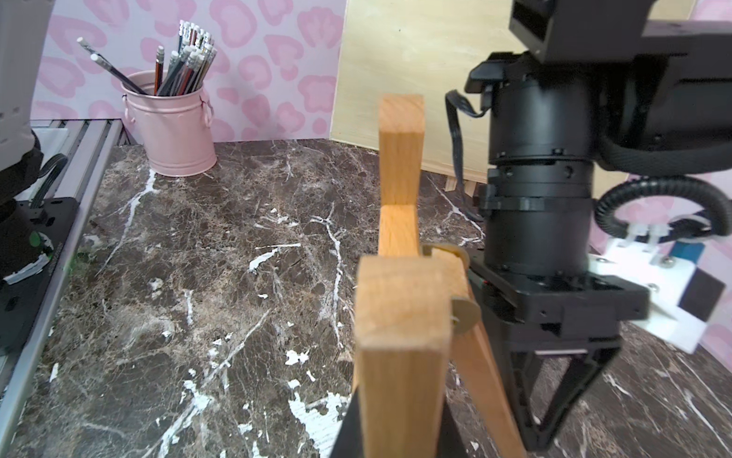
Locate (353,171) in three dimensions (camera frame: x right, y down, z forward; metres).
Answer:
(-0.020, -0.098, 0.571)

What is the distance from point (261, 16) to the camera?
1.823ft

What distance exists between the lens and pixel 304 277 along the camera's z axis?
0.390 m

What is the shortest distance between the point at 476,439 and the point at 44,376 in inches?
14.73

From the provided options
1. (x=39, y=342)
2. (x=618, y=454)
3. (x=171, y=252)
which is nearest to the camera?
(x=618, y=454)

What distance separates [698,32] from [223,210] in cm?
48.3

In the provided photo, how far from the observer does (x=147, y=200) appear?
453mm

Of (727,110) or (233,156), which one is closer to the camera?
(727,110)

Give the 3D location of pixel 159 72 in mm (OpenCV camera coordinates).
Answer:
(-252, -181, 407)

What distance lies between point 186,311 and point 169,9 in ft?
1.486

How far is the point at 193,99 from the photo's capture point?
0.447 metres

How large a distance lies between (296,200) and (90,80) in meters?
0.385

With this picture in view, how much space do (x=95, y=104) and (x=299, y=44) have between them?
0.352 m

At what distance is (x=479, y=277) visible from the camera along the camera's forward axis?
18.2cm

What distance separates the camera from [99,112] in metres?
0.573

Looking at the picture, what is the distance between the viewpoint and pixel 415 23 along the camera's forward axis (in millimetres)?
411

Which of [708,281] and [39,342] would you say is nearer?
[708,281]

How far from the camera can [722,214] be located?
144 millimetres

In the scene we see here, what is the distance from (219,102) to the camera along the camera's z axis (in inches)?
24.39

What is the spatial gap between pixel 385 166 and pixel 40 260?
418 millimetres

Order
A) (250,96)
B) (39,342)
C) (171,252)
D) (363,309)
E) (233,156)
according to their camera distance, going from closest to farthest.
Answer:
(363,309)
(39,342)
(171,252)
(233,156)
(250,96)

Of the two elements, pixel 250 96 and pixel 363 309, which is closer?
pixel 363 309

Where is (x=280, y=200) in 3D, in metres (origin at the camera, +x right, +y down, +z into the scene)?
(-0.126, -0.041, 0.487)
